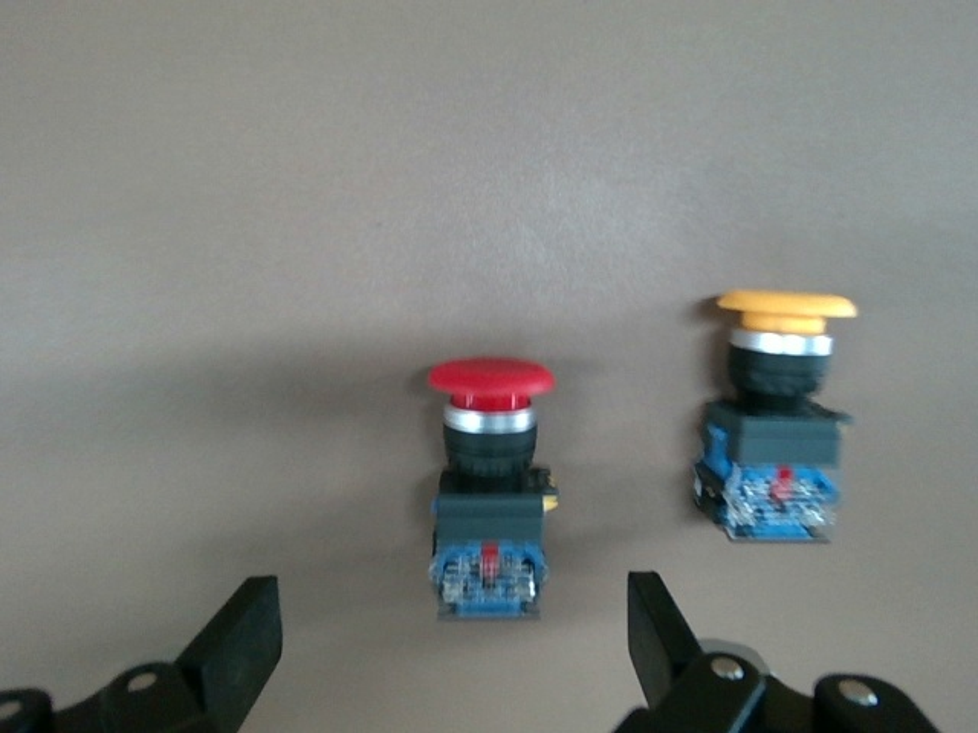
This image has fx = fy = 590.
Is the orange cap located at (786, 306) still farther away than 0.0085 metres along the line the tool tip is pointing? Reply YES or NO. YES.
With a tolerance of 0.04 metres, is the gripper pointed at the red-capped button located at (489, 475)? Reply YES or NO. YES.
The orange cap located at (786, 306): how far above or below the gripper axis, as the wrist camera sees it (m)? It's 0.077 metres up.
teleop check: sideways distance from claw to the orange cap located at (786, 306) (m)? Close to 0.099 metres to the right.
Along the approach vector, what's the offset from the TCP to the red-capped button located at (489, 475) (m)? Roughly 0.018 metres ahead of the tips.
